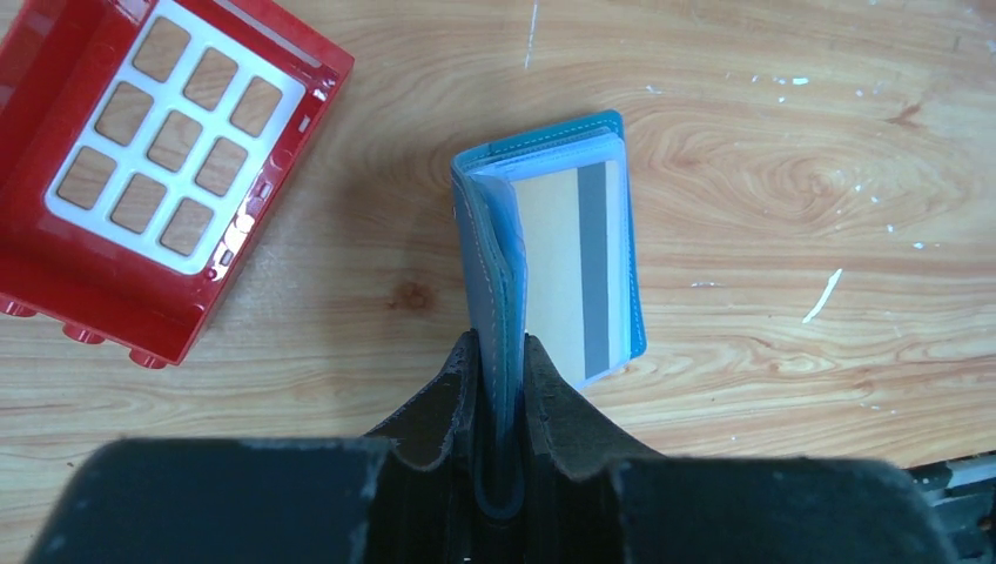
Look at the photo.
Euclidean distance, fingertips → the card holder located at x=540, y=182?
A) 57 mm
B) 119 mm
A

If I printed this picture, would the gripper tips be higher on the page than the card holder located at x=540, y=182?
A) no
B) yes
A

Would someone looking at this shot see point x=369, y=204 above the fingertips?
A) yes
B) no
A

